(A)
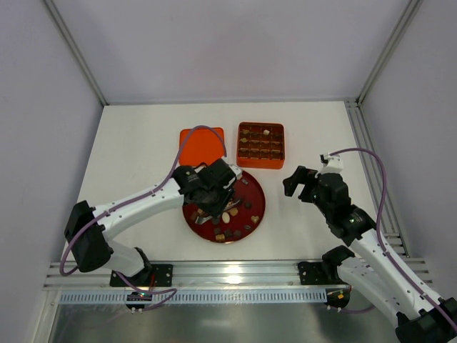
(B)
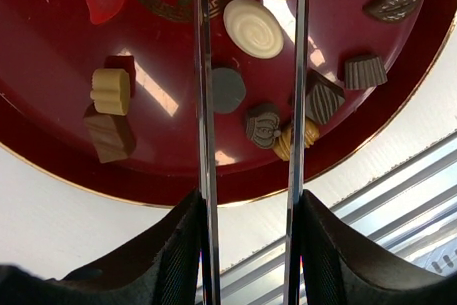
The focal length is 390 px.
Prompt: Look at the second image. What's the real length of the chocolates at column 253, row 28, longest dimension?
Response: 1.5 inches

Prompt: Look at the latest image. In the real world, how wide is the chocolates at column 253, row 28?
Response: 1.0 inches

